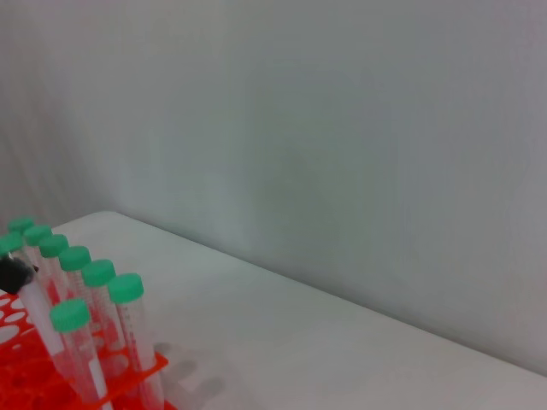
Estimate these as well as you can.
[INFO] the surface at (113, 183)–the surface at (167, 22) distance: 30.0 cm.
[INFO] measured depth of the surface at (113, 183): 77.5 cm.
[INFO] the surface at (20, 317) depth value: 45.2 cm.
